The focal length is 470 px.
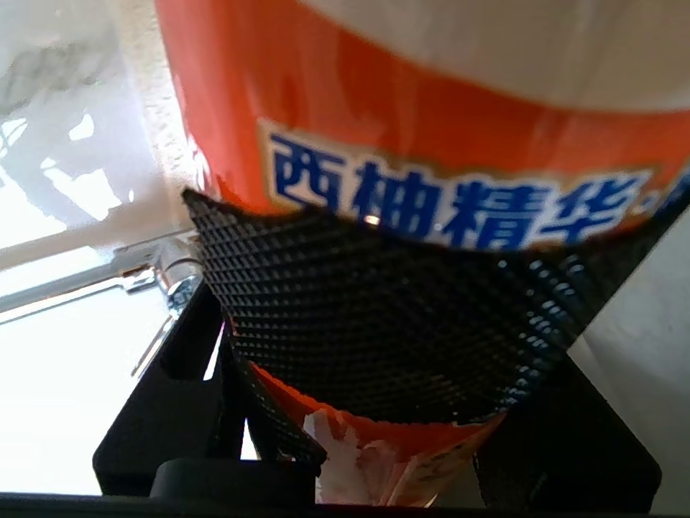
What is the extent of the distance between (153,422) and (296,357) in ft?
0.098

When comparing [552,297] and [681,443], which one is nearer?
[552,297]

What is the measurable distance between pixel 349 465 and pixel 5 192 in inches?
17.32

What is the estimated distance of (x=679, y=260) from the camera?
31.1cm

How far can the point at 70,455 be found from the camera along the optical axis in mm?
540

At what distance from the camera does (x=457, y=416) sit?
0.248ft

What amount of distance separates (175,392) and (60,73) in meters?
0.400

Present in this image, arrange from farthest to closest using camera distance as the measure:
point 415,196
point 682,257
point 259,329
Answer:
point 682,257
point 259,329
point 415,196

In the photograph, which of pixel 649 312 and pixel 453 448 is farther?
pixel 649 312

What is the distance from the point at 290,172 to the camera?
5.2 cm

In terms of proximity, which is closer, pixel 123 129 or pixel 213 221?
pixel 213 221

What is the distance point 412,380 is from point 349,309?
16mm

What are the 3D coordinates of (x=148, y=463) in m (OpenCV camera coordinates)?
(-0.031, 0.032, 0.071)

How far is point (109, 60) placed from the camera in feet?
1.273

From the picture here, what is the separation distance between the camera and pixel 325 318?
63 millimetres

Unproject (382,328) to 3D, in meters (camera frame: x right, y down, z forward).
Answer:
(0.005, 0.009, 0.062)

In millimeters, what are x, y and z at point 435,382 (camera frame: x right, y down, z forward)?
(13, 18, 68)

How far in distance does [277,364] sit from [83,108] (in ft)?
1.362

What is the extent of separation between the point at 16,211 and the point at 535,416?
464 mm

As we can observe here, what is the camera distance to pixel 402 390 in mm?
70

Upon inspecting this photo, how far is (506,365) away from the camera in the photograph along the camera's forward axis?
6.8 centimetres

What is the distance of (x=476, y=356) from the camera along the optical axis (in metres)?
0.066

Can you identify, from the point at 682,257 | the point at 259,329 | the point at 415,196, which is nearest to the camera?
the point at 415,196
